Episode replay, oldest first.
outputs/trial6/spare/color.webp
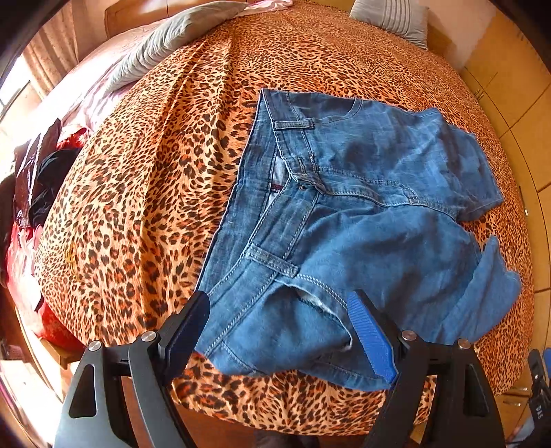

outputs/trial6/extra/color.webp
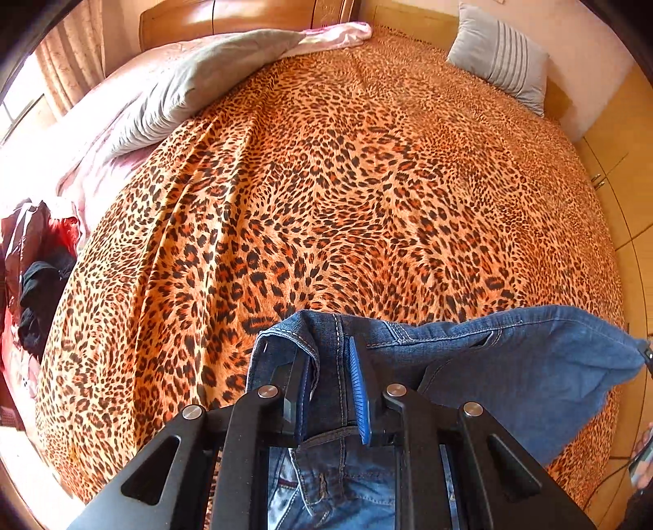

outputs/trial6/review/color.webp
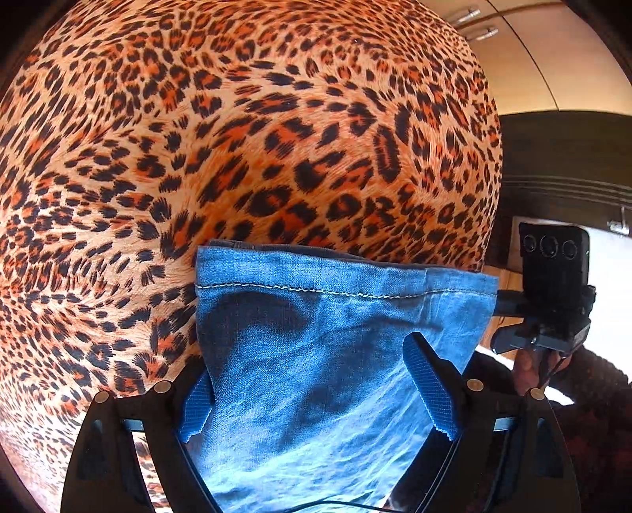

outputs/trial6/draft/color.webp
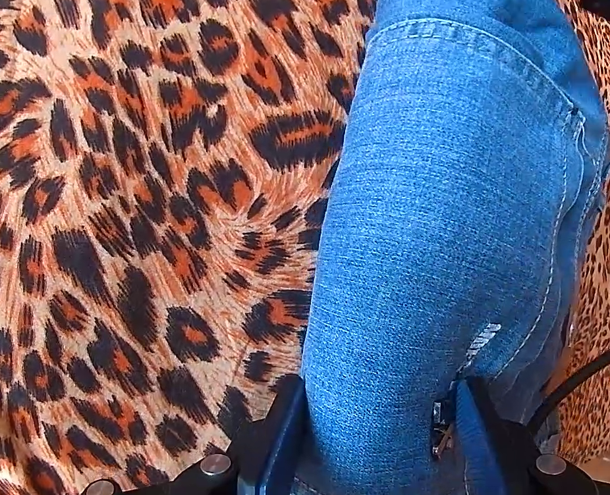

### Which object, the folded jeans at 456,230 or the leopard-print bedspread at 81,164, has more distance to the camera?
The leopard-print bedspread.

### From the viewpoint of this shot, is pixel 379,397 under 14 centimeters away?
Yes.

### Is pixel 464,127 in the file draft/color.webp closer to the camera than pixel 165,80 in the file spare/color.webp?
Yes.

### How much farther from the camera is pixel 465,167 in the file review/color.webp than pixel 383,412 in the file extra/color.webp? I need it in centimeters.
9.1 centimeters.

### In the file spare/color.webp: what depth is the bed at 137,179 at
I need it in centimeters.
24.6 centimeters.

